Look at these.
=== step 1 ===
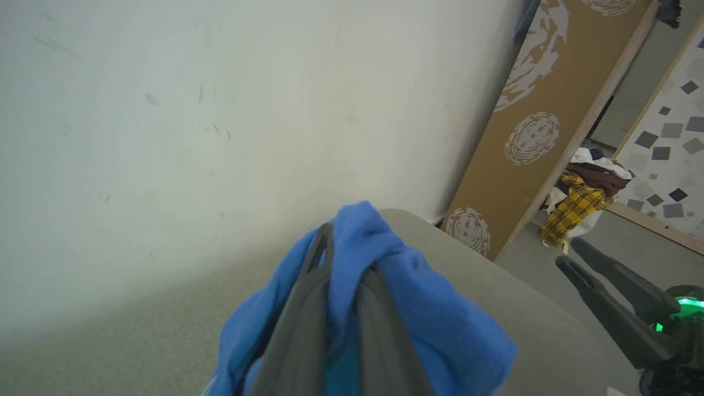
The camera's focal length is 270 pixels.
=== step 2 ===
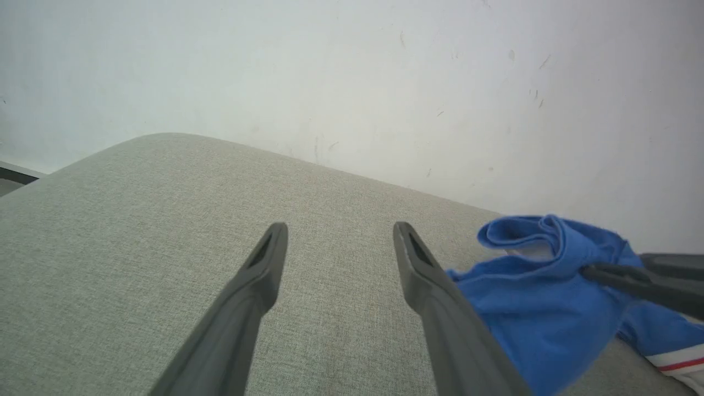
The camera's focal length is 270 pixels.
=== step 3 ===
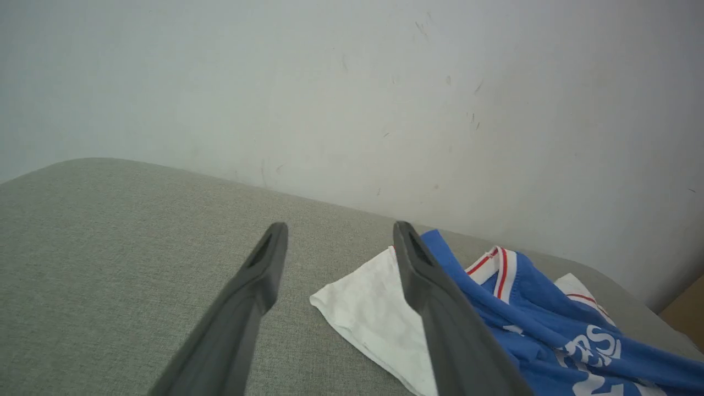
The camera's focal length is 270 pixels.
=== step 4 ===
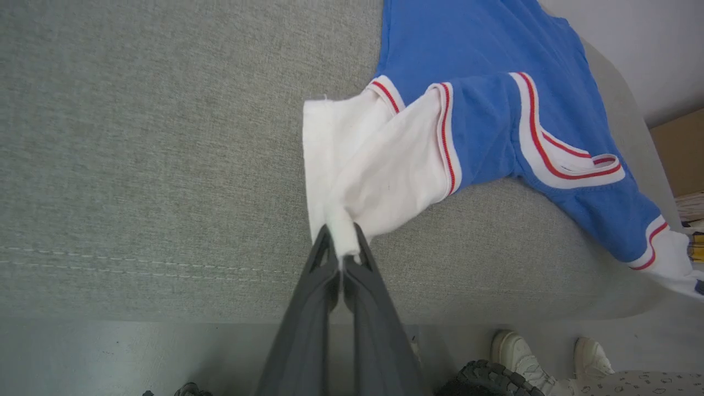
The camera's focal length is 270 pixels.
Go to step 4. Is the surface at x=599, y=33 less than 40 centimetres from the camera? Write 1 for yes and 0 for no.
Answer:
0
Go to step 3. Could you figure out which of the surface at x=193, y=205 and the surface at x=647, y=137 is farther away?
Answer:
Looks like the surface at x=647, y=137.
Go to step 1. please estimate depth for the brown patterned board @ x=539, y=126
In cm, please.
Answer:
It's 77.6 centimetres away.
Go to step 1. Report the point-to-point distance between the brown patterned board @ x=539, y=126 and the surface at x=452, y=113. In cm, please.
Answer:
Roughly 25.2 centimetres in a straight line.
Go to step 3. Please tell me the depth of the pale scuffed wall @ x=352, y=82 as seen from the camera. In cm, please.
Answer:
Roughly 51.1 centimetres from the viewpoint.
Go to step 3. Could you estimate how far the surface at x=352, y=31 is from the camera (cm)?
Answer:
Roughly 47.0 centimetres from the viewpoint.
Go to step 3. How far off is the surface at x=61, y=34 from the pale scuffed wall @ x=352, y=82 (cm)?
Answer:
They're about 54.6 centimetres apart.
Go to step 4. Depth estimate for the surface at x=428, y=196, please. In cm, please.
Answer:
I'd estimate 17.1 centimetres.
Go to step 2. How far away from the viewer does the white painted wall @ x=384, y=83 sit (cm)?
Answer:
Looks like 53.2 centimetres.
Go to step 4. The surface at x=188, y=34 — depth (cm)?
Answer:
Depth: 15.2 centimetres.
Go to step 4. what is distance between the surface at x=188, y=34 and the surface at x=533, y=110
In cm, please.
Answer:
They're about 24.9 centimetres apart.
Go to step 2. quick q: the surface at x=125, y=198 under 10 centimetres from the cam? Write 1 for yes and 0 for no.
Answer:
0
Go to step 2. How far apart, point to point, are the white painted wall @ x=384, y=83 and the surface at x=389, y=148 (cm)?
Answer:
roughly 13.5 centimetres
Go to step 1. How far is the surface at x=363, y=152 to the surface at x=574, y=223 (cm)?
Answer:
Around 109.7 centimetres, point to point.
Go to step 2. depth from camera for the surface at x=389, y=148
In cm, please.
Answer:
It's about 59.9 centimetres away.
